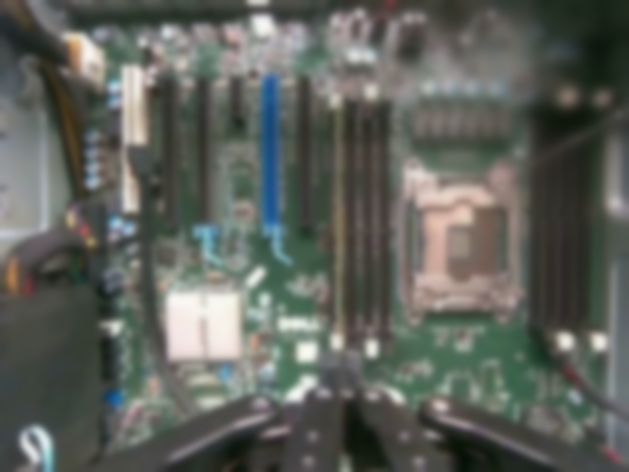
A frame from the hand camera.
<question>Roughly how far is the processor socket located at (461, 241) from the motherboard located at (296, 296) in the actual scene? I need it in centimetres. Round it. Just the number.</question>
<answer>11</answer>
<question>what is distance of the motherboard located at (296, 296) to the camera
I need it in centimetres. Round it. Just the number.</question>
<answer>24</answer>
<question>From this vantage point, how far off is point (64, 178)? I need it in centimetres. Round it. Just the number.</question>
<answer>23</answer>
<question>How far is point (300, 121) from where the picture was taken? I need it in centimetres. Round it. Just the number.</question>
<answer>24</answer>
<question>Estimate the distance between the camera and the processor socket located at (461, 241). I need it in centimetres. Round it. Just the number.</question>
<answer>24</answer>
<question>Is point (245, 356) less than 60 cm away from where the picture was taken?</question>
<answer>Yes</answer>
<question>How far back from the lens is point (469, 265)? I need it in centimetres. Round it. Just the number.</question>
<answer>24</answer>
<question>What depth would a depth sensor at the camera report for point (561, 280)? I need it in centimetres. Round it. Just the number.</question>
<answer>24</answer>
